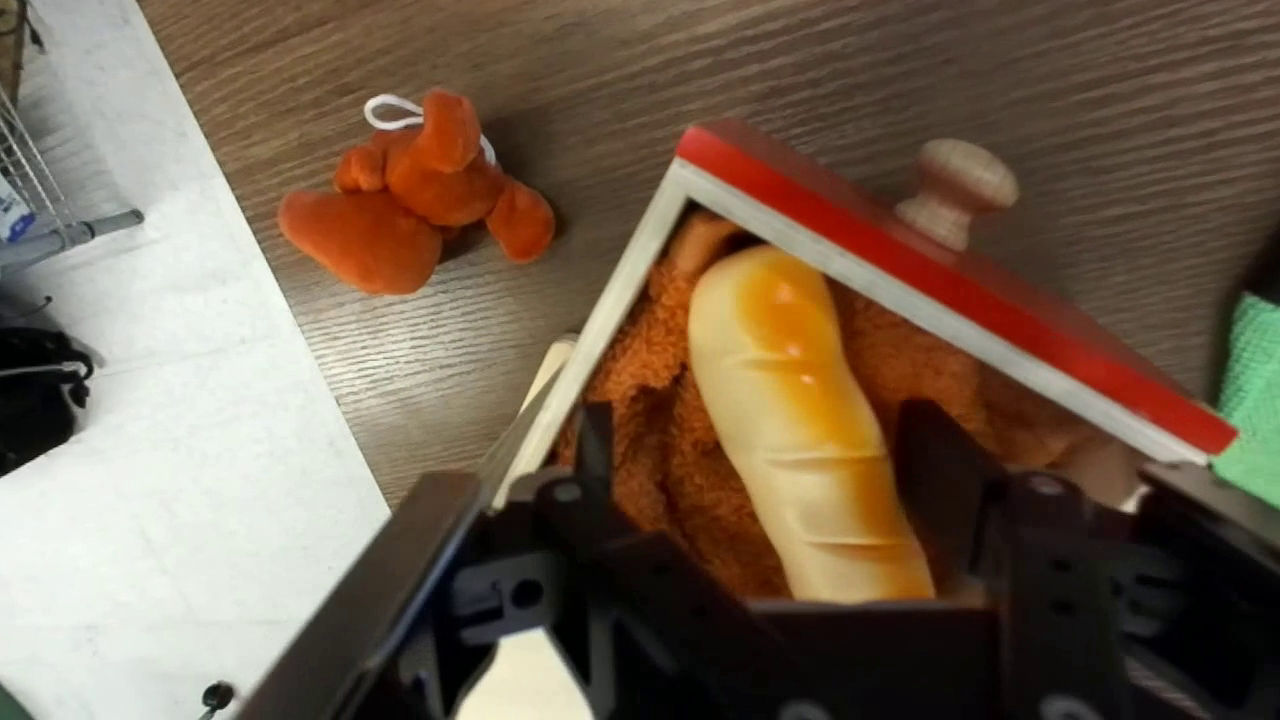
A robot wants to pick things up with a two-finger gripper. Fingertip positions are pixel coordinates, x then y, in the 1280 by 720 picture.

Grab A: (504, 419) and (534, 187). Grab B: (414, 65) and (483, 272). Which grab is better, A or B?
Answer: B

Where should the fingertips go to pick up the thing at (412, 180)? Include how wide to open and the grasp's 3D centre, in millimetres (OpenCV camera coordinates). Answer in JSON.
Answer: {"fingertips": [[416, 314], [422, 48]], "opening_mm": 88, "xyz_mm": [-73, -56, 241]}

